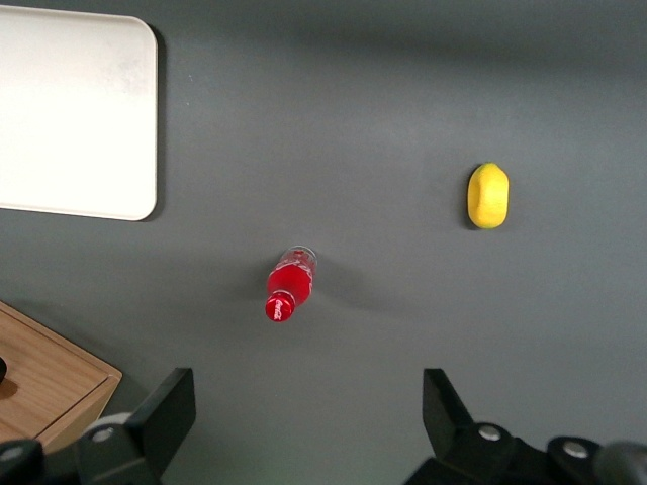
Query: What's the minimum gripper opening that fits around the lemon located at (x=488, y=194)?
Result: around 5.4 cm
Query: Find the depth of the red bottle located at (x=288, y=288).
Result: around 41.4 cm
Query: How far is the cabinet located at (x=51, y=389) to the red bottle located at (x=288, y=288)?
Result: around 37.8 cm
Query: For this image, determine the depth of the cabinet located at (x=51, y=389).
Result: around 51.9 cm
